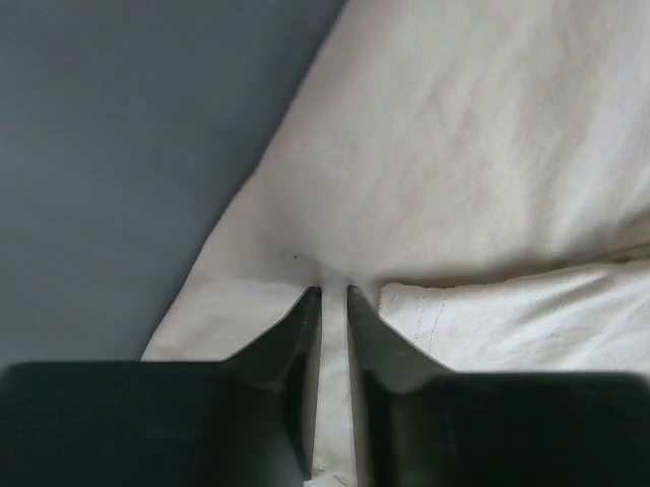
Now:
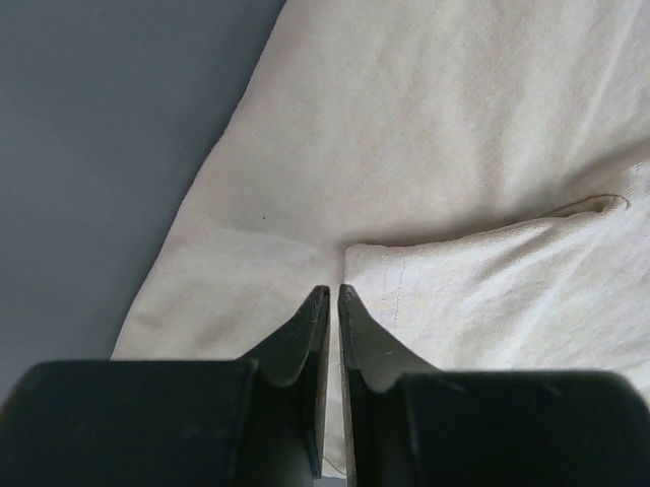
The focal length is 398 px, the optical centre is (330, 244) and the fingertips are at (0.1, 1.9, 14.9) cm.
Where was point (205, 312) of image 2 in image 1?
[227, 346]
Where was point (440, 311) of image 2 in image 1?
[475, 351]
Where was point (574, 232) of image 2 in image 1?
[630, 283]
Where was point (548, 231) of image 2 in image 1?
[602, 280]
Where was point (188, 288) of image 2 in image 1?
[211, 323]
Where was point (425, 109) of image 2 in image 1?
[474, 148]
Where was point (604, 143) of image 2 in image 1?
out of view
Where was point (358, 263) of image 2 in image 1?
[393, 304]
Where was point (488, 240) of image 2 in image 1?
[533, 285]
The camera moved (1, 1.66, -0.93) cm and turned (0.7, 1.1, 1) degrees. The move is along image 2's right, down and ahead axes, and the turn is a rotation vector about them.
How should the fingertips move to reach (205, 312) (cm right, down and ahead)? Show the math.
In image 1: (227, 346)
Lens distortion: small
Corrected for the turn = (227, 346) rotated by (-0.7, -1.1, -1) degrees = (220, 354)
Parallax in y = 354 - 312 = 42 px
Pixels from centre = 354 - 244 = 110 px
Depth = (focal length · move down - pixels from centre · move ahead) / parallax = (398 · 1.66 - 110 · (-0.93)) / 42 = (660.68 - (-102.3)) / 42 = 762.98 / 42 = 18.2 cm
Right of the camera = (x - centre x) · depth / focal length = (205 - 330) · 18.2 / 398 = -5.7 cm
Down from the camera = (y - centre y) · depth / focal length = (312 - 244) · 18.2 / 398 = 3.1 cm
From the fingertips = (right, down, depth) - fingertips = (-5.7, 3.1, 18.2) - (0.1, 1.9, 14.9) = (-5.8, 1.2, 3.3) cm
Between the fingers? no
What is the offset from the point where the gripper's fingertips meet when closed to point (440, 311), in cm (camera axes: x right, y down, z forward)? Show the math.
In image 1: (475, 351)
Lens distortion: small
Corrected for the turn = (475, 351) rotated by (-0.7, -1.1, -1) degrees = (469, 353)
Parallax in y = 353 - 311 = 42 px
Pixels from centre = 353 - 244 = 109 px
Depth = (focal length · move down - pixels from centre · move ahead) / parallax = (398 · 1.66 - 109 · (-0.93)) / 42 = (660.68 - (-101.37)) / 42 = 762.05 / 42 = 18.1 cm
Right of the camera = (x - centre x) · depth / focal length = (440 - 330) · 18.1 / 398 = 5.0 cm
Down from the camera = (y - centre y) · depth / focal length = (311 - 244) · 18.1 / 398 = 3.0 cm
From the fingertips = (right, down, depth) - fingertips = (5.0, 3.0, 18.1) - (0.1, 1.9, 14.9) = (4.9, 1.1, 3.2) cm
Between the fingers? no
